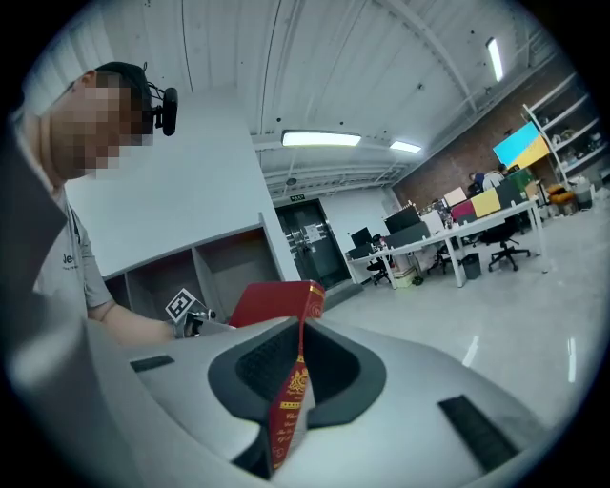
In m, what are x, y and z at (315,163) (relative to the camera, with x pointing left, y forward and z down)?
(-0.190, 2.541, -1.560)

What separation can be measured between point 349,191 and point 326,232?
1.51 meters

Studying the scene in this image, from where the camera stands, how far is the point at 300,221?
3.54 m

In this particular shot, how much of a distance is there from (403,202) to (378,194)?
3.053 ft

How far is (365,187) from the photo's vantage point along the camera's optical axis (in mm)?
4092

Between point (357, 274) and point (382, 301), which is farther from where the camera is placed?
point (357, 274)

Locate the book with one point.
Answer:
(277,299)

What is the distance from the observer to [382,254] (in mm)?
2341

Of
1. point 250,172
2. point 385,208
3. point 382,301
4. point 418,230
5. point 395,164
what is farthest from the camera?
point 385,208

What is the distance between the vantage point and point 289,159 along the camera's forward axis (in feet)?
7.33

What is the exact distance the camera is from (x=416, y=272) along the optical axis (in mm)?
2303

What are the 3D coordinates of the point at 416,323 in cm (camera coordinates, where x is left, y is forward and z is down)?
(-121.2, 122.5, 86.4)

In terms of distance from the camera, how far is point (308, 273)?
328.0cm

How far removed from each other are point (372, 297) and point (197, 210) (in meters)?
2.83

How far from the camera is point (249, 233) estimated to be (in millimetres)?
508

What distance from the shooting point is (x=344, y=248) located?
3.52 m

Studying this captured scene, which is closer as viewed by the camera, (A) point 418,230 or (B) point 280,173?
(A) point 418,230

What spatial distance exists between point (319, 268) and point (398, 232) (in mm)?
1912
